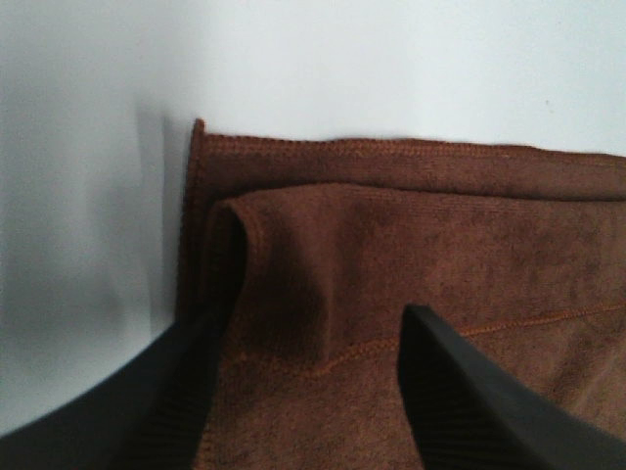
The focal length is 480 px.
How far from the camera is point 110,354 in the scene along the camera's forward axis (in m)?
0.130

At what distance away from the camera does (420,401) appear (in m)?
0.105

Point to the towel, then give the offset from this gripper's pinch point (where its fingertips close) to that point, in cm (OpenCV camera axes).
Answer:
(391,255), offset (2.9, -1.7, 5.3)

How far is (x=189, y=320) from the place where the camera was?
105 mm

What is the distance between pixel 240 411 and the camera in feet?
0.473

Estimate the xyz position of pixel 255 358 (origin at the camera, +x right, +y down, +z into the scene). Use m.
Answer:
(-0.016, 0.042, 0.139)

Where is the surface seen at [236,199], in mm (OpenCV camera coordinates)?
(-20, -4, 127)

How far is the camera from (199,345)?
100mm

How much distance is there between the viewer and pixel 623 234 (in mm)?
249

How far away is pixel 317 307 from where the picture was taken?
13.9 cm

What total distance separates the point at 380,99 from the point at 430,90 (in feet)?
0.081

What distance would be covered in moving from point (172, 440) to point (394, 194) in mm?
110

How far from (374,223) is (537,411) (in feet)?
0.317

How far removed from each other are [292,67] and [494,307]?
0.417ft

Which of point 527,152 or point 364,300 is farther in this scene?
point 527,152

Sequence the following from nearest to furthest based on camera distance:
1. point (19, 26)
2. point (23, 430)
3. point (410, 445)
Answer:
point (23, 430) → point (19, 26) → point (410, 445)

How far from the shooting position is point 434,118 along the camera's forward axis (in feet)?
0.613

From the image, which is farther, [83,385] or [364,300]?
[364,300]
